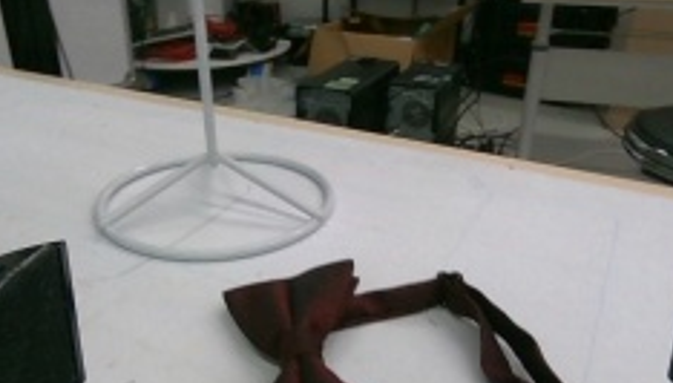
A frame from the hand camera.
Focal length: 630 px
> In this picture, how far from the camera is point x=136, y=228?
around 34 cm
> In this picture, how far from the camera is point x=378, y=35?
around 260 cm
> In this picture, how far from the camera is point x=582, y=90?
around 171 cm
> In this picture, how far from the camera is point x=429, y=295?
around 27 cm
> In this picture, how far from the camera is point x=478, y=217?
around 36 cm
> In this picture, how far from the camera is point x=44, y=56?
around 146 cm
